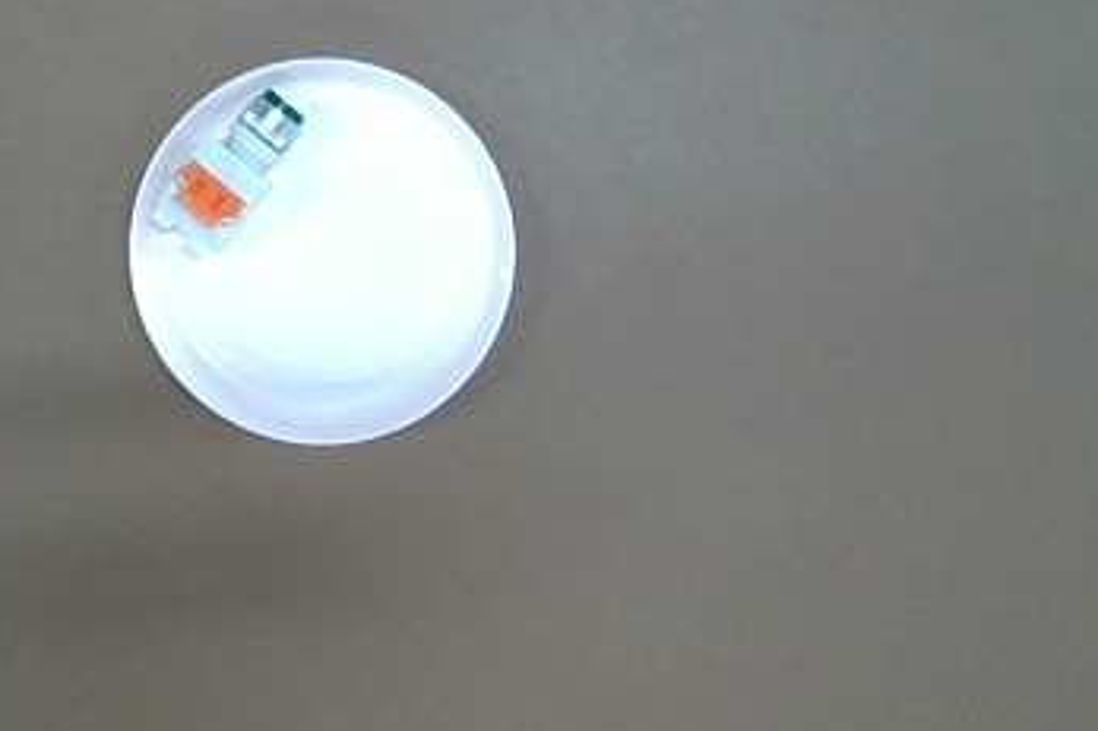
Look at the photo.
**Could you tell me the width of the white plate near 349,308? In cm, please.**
Roughly 18.4 cm

